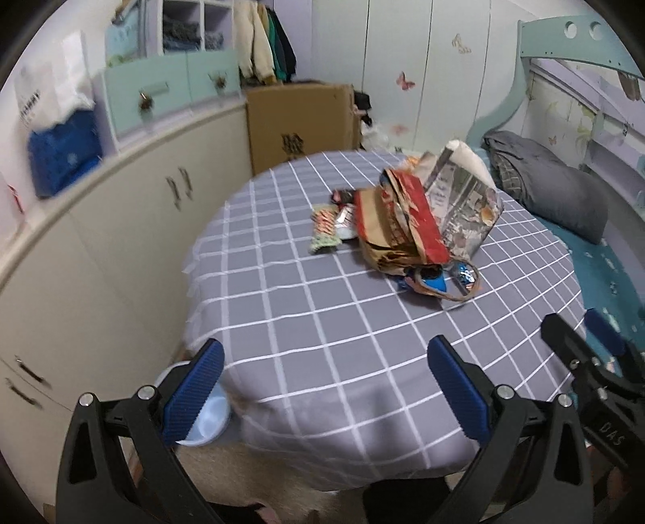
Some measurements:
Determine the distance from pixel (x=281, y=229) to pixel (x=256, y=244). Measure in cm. Best guess: 3.8 cm.
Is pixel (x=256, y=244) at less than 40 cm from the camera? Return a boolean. True
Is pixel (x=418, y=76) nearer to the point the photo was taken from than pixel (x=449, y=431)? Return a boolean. False
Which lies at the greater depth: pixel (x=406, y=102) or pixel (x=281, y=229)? The more distant is pixel (x=406, y=102).
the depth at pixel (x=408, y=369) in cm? About 17.0 cm.
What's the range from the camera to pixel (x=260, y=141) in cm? Somewhere near 102.9 cm.
